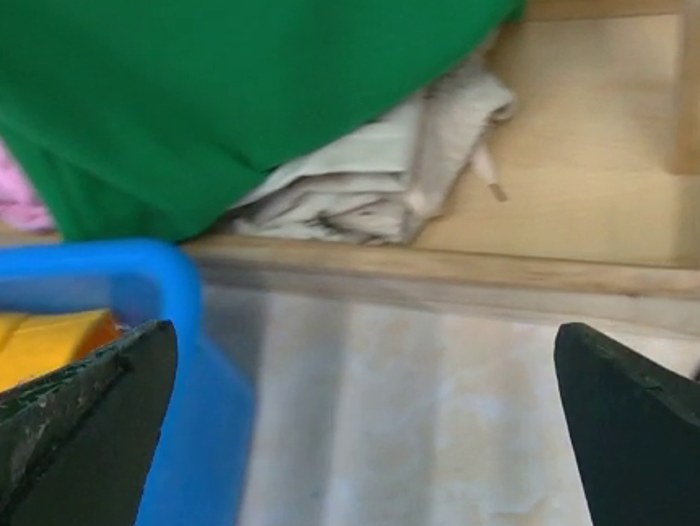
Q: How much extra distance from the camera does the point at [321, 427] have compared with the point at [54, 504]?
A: Close to 27.0 cm.
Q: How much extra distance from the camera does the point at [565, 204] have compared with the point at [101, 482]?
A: Close to 25.1 cm.
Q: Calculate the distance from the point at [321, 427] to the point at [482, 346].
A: approx 10.2 cm
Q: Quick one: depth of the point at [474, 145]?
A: Approximately 37.6 cm.
